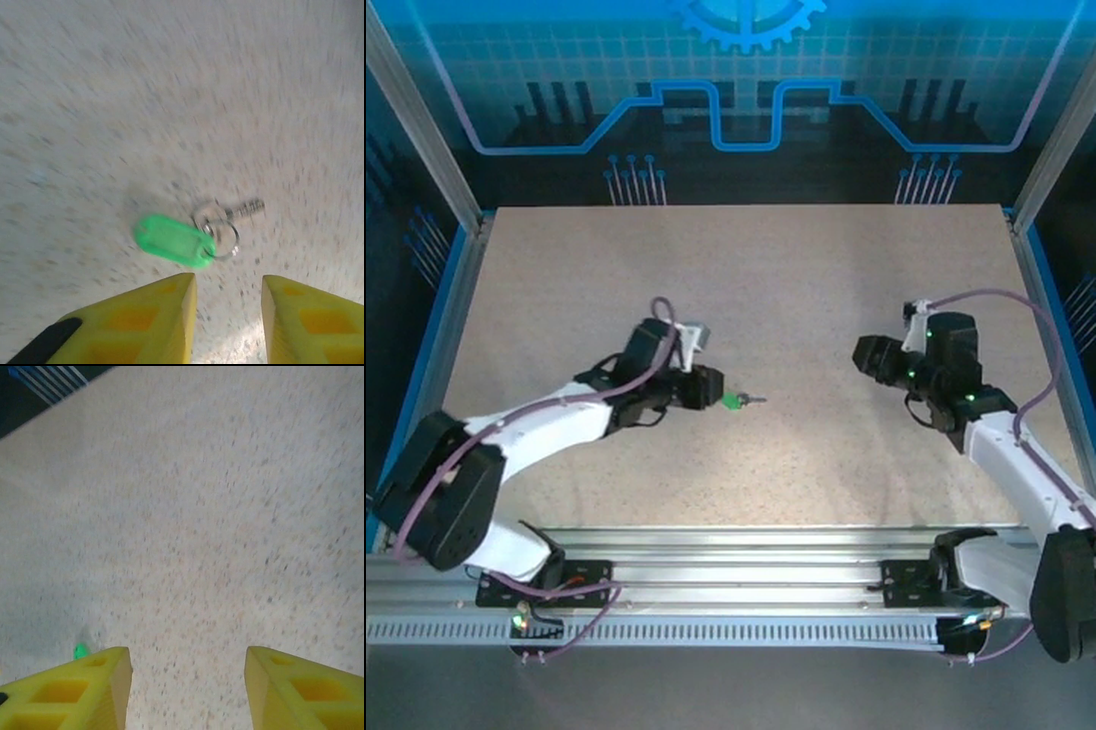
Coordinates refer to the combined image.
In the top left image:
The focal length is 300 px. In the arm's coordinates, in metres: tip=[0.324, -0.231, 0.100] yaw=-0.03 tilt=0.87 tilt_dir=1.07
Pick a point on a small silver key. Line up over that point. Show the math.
Small silver key: pixel (240, 209)
Going straight down, the gripper lands at: (157, 278)
Offset right in the picture: about 0.052 m
Offset up in the picture: about 0.043 m
Picture right, in the arm's axes = (cos(yaw), sin(yaw)) = (cos(-0.03), sin(-0.03)) = (1.000, -0.030)
Picture up, in the arm's axes = (-sin(yaw), cos(yaw)) = (0.030, 1.000)
Move = offset right * picture right + offset up * picture up = 0.052 * (1.000, -0.030) + 0.043 * (0.030, 1.000) = (0.053, 0.041) m
New position = tip + move = (0.324, -0.231) + (0.053, 0.041) = (0.377, -0.190) m
Distance to move = sqrt(0.053^2 + 0.041^2) = 0.067 m
Lined up before the move (within 0.02 m)? 0.067 >= 0.02, so no
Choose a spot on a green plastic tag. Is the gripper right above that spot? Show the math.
Green plastic tag: pixel (174, 241)
Going straight down, the gripper lands at: (157, 278)
Offset right in the picture: about 0.007 m
Offset up in the picture: about 0.020 m
Picture right, in the arm's axes = (cos(yaw), sin(yaw)) = (cos(-0.03), sin(-0.03)) = (1.000, -0.030)
Picture up, in the arm's axes = (-sin(yaw), cos(yaw)) = (0.030, 1.000)
Move = offset right * picture right + offset up * picture up = 0.007 * (1.000, -0.030) + 0.020 * (0.030, 1.000) = (0.008, 0.020) m
New position = tip + move = (0.324, -0.231) + (0.008, 0.020) = (0.332, -0.211) m
Distance to move = sqrt(0.008^2 + 0.020^2) = 0.022 m
Lined up (within 0.02 m)? 0.022 >= 0.02, so no
